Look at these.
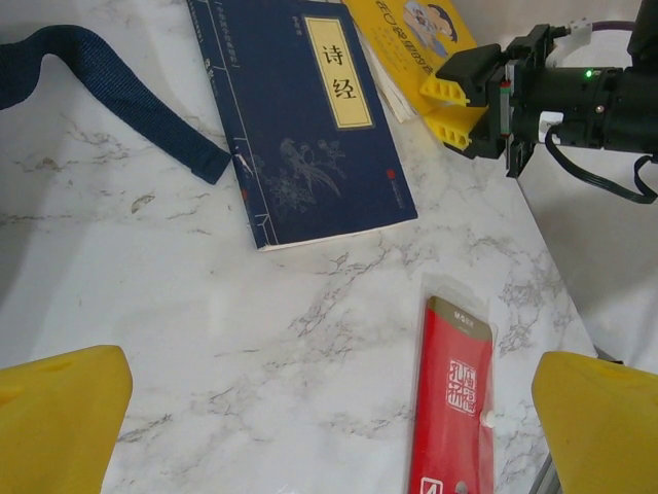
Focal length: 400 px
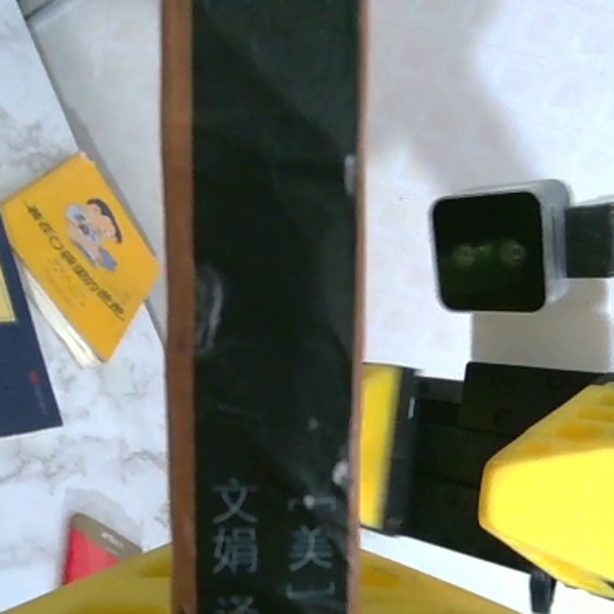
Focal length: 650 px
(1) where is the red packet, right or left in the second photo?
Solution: left
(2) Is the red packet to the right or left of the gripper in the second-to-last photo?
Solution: right
